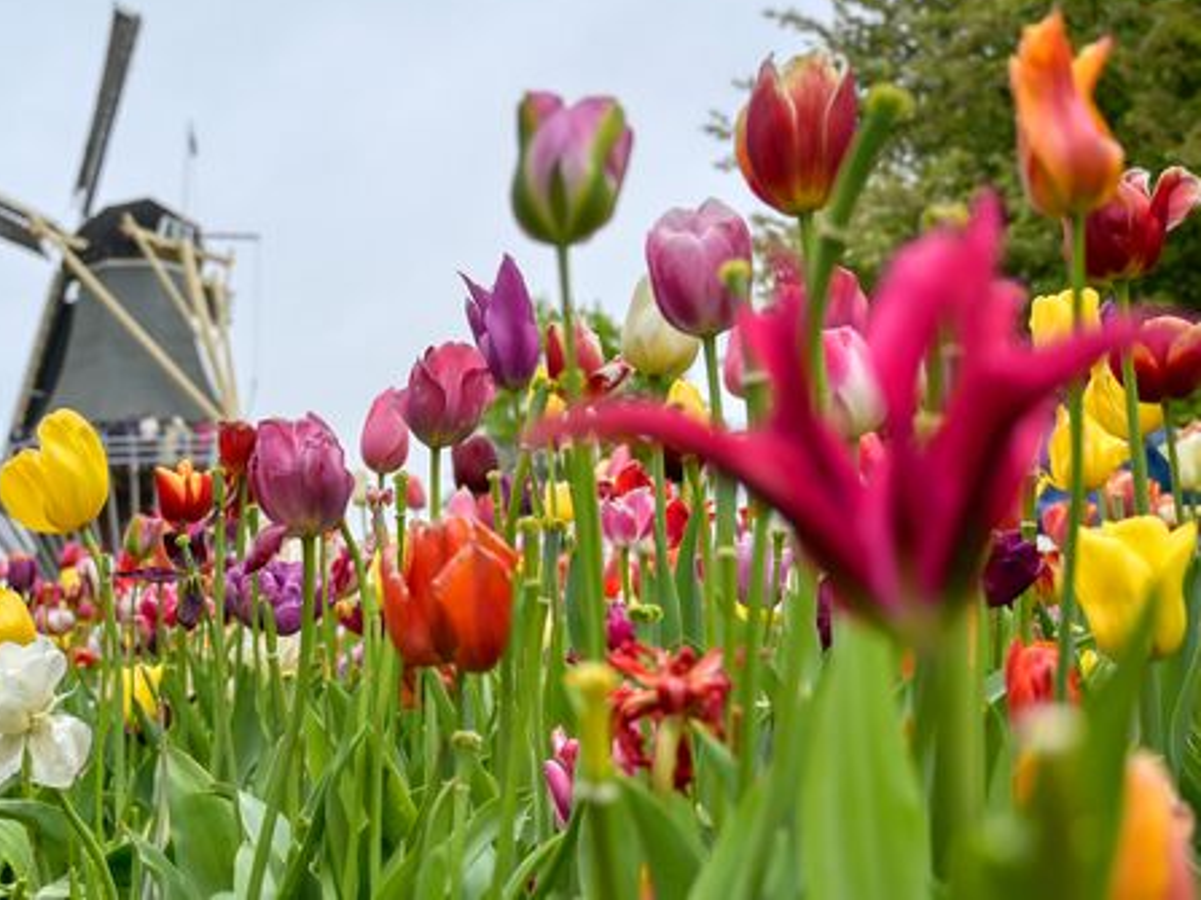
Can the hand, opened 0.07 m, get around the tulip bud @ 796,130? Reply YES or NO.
YES.
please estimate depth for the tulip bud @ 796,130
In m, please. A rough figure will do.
0.87 m.
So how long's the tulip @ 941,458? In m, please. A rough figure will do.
0.15 m.
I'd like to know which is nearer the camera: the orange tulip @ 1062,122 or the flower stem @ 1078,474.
The orange tulip.
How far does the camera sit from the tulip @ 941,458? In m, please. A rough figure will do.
0.57 m.
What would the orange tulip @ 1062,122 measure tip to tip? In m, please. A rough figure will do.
0.06 m.
